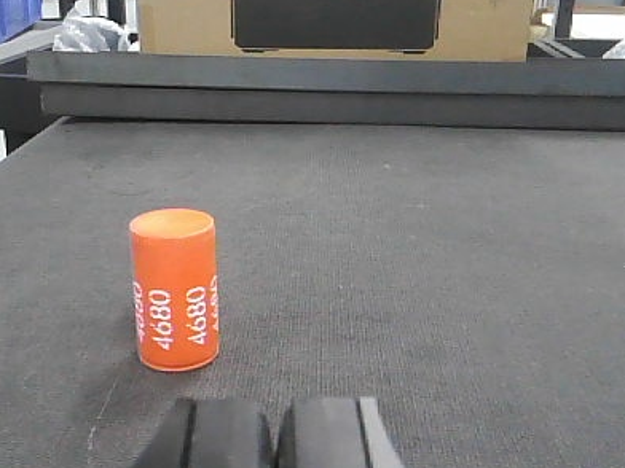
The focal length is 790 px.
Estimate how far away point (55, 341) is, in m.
0.46
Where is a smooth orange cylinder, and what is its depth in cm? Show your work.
Location: (171, 237)
Endpoints: (171, 208), (179, 371)
Size in pixels = sqrt((179 - 171)^2 + (371 - 208)^2) = 163 px
Actual size ≈ 8.8 cm
Distance = focal length * actual size / size in pixels = 790 * 8.8 / 163 = 42.7 cm
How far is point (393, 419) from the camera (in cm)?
39.0
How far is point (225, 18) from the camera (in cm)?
92.3
